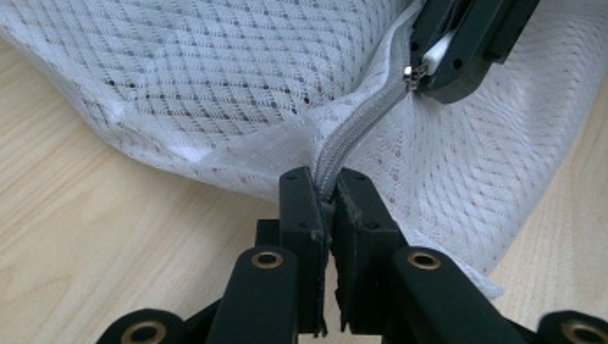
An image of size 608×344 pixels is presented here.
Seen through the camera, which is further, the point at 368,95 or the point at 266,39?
the point at 266,39

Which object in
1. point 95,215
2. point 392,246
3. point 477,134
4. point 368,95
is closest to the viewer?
point 392,246

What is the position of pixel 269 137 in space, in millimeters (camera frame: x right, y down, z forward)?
(-12, -12, 135)

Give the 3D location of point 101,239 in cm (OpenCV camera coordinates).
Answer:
(-8.1, 2.7, 14.8)

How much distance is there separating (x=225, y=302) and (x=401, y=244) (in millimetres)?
37

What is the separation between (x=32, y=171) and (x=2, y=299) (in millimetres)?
57

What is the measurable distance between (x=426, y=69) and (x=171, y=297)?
0.383ft

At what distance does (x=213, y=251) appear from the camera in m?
0.147

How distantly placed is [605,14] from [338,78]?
167 mm

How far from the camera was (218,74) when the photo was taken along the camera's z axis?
0.163 metres

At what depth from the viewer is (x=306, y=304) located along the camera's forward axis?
0.252 feet

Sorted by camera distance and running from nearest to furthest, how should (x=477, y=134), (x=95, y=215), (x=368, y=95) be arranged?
1. (x=368, y=95)
2. (x=95, y=215)
3. (x=477, y=134)

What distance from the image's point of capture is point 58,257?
0.469 ft

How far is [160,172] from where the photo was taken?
0.165 m

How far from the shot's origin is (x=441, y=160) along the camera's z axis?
0.541ft

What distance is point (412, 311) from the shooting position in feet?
0.204

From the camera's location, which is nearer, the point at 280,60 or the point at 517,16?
the point at 517,16

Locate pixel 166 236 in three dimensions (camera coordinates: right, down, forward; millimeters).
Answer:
(-55, 26, 149)

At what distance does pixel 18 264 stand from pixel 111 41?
0.329 ft

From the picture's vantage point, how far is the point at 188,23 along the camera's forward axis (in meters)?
0.169

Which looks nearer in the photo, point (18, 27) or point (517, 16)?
point (517, 16)

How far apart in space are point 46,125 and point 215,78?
0.088 metres

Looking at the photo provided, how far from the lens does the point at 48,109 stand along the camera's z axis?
182mm
